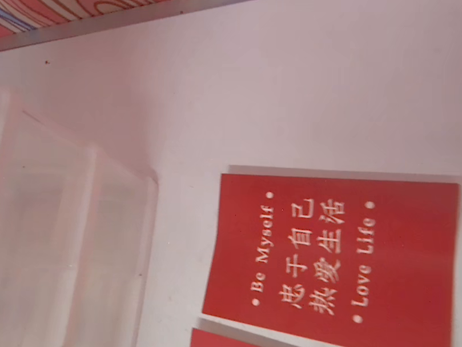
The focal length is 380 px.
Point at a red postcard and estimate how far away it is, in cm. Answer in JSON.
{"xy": [334, 255], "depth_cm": 23.8}
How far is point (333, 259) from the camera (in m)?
0.238
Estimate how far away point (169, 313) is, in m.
0.279
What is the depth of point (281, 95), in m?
0.285
